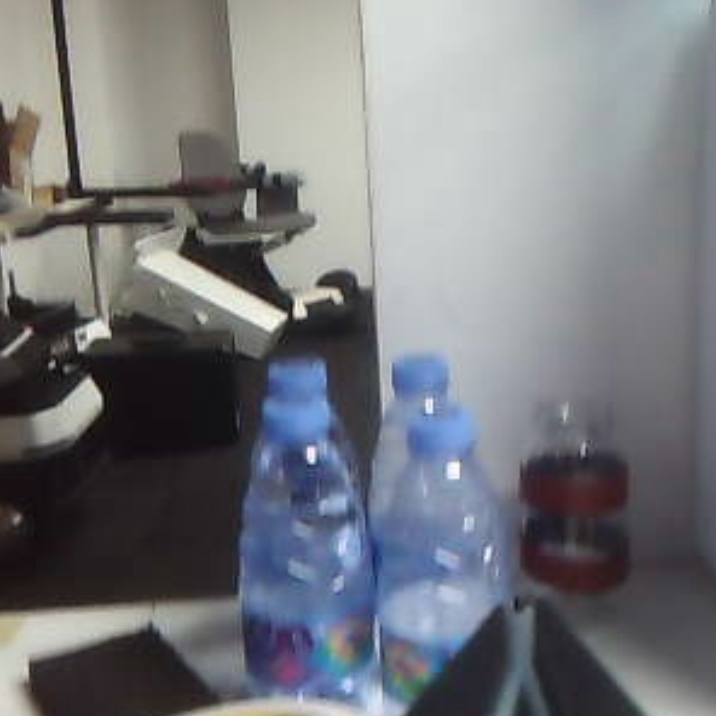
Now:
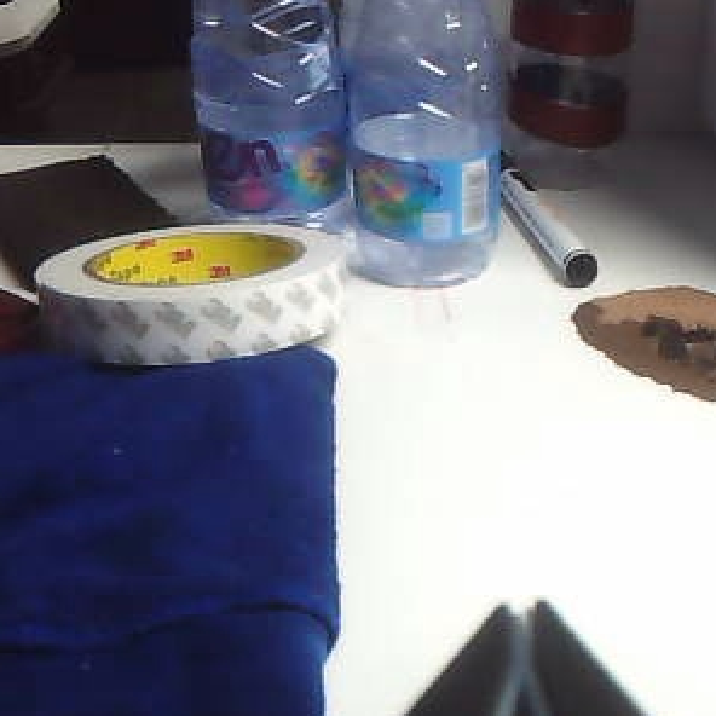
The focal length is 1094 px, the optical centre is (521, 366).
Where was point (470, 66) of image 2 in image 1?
[483, 555]
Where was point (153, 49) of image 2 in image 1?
[187, 435]
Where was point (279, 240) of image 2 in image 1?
out of view
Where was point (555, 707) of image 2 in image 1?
on the gripper
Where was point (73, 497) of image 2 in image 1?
out of view
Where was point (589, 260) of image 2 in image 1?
hidden
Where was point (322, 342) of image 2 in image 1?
out of view
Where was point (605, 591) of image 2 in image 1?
out of view
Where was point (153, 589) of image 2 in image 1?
out of view
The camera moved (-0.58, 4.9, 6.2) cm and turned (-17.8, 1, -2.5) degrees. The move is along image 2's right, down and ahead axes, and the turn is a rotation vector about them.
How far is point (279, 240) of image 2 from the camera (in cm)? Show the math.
In image 1: out of view, so can't triangulate
Depth ≈ 44.8 cm
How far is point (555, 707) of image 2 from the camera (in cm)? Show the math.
In image 1: it moves with the camera, so can't triangulate
Depth ≈ 8.2 cm
